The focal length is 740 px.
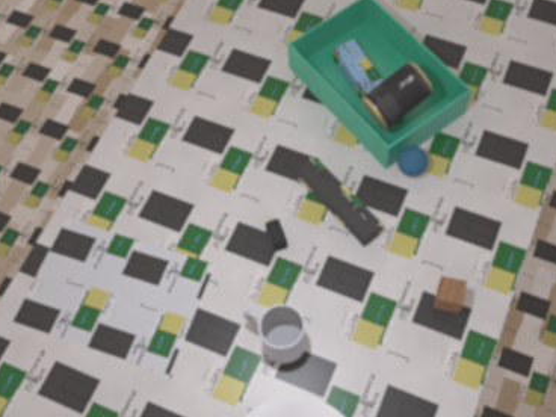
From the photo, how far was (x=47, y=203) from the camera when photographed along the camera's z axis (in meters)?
2.428

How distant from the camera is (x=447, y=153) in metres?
1.385

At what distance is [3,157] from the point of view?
2.518 m

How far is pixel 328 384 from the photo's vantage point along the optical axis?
3.944ft

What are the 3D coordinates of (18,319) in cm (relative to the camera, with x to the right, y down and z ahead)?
(-44.9, 19.3, 128.7)

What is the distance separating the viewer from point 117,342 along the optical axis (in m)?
1.257

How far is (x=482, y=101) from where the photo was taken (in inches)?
56.39

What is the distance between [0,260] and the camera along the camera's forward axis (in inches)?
92.31

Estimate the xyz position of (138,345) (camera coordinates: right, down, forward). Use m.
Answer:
(-0.237, 0.232, 1.252)

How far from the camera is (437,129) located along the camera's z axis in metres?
1.391

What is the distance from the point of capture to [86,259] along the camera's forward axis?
1331mm

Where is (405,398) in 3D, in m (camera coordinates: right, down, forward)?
(0.208, 0.308, 1.184)
